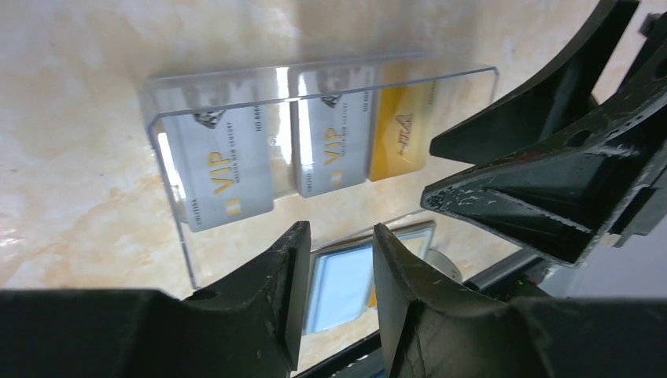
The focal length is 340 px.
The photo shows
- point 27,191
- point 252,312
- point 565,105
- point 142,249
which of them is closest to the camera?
point 252,312

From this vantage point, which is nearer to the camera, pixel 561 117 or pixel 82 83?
pixel 82 83

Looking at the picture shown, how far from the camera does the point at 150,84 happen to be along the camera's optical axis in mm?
173

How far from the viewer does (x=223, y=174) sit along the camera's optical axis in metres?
0.198

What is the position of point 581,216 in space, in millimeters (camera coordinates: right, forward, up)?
(111, 154, -12)

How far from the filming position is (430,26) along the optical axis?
0.801 ft

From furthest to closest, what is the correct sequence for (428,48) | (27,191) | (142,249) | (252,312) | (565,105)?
(428,48) > (142,249) > (565,105) > (27,191) > (252,312)

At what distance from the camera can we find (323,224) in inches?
11.14

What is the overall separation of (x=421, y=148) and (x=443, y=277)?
0.665 feet

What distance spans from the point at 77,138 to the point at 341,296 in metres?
0.242

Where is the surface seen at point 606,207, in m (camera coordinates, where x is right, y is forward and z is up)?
(0.114, 0.143, -0.008)

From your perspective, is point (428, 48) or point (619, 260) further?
point (619, 260)

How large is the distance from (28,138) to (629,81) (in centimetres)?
25.6

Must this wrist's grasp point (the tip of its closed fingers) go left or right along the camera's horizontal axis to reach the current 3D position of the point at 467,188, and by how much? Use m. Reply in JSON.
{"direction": "right", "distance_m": 0.065}

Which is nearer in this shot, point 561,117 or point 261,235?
point 561,117

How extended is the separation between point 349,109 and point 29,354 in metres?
0.209

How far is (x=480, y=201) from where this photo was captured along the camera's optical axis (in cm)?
17.4

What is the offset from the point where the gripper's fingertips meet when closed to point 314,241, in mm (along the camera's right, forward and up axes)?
(-21, 137, -25)

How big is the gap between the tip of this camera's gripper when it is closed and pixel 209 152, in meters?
0.091

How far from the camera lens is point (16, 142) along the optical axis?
0.157 m

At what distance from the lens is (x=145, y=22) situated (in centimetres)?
16.0

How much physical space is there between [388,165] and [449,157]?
48mm

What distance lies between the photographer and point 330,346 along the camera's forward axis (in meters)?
0.378

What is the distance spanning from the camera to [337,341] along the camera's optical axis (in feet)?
1.241

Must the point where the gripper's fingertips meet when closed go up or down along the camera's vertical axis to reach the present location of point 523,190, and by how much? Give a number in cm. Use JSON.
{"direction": "up", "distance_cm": 1.9}

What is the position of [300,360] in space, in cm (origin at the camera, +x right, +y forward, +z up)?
(-4.1, 36.0, -18.2)

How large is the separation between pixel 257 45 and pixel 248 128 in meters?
0.047
